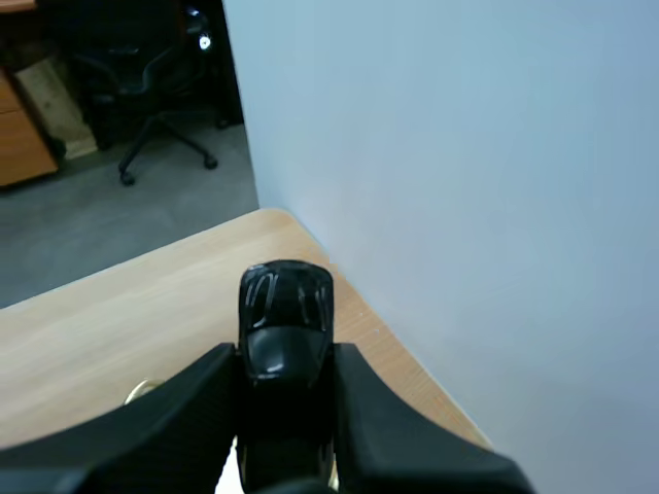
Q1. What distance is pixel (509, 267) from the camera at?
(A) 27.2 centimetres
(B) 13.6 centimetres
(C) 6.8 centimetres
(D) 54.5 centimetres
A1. (A) 27.2 centimetres

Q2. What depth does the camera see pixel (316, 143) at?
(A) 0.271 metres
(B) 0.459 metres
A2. (B) 0.459 metres

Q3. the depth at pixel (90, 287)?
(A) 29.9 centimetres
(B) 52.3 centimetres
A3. (B) 52.3 centimetres

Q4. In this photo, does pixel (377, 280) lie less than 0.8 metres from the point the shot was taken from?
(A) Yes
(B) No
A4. (A) Yes

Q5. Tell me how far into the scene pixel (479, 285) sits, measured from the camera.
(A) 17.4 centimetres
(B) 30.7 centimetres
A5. (B) 30.7 centimetres

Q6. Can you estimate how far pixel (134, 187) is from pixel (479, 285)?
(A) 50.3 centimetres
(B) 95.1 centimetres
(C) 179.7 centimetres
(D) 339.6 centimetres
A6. (C) 179.7 centimetres

